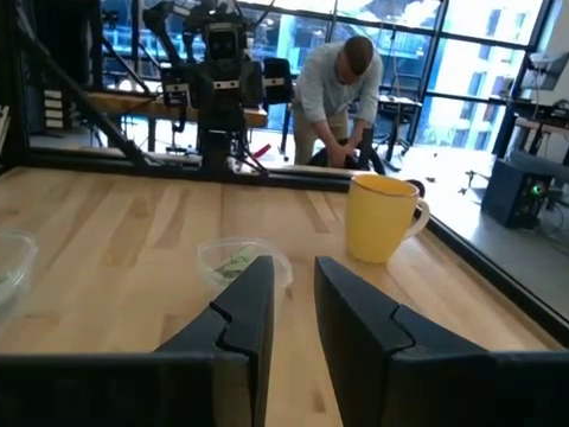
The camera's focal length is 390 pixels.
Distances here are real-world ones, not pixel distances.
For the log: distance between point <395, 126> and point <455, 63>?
Roughly 1.1 meters.

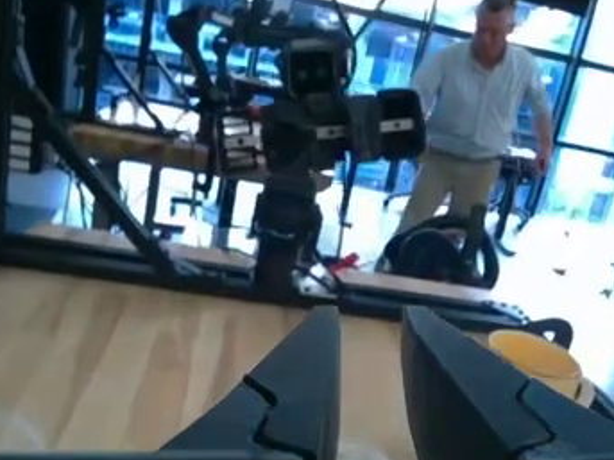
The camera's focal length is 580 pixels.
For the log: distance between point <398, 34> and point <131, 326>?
Roughly 4.4 meters.

